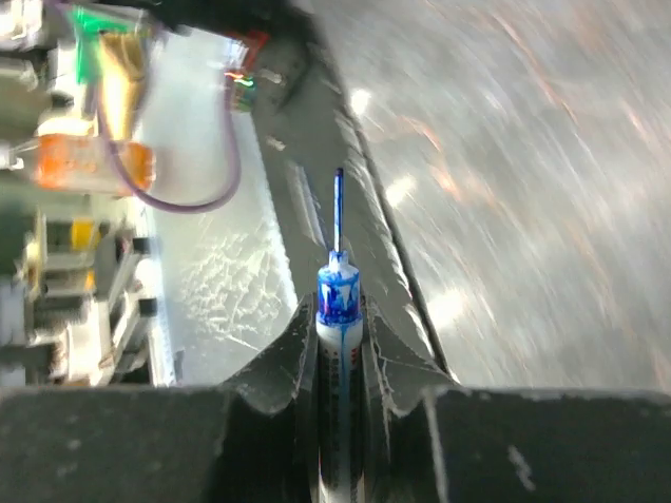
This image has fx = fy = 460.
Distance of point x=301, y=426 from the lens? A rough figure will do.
7cm
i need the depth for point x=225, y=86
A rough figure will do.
47cm
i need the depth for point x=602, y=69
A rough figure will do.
17cm
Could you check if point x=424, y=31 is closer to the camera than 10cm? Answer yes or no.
no
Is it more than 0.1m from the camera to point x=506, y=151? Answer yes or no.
yes
